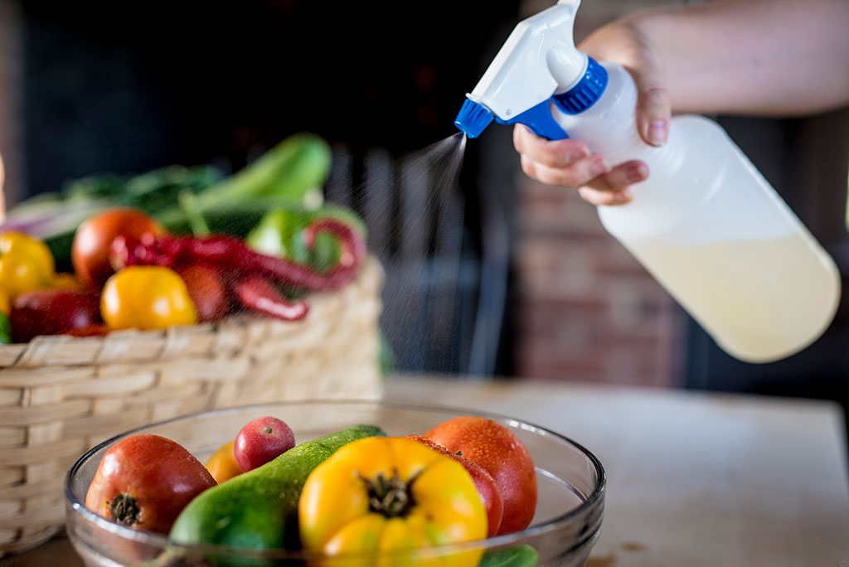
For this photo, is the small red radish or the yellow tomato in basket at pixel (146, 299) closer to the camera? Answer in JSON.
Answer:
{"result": "small red radish"}
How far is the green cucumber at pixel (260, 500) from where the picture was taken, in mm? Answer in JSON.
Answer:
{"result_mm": 573}
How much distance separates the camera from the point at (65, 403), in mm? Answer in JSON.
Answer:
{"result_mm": 746}
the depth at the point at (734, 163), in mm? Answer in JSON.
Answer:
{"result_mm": 865}
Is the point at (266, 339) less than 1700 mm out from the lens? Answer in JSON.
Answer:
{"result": true}
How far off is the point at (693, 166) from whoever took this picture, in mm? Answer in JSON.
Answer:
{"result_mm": 842}
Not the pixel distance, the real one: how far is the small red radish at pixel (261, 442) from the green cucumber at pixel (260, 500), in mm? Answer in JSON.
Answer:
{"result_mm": 83}
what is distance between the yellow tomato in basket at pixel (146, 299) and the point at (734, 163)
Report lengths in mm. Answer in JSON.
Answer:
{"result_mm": 424}
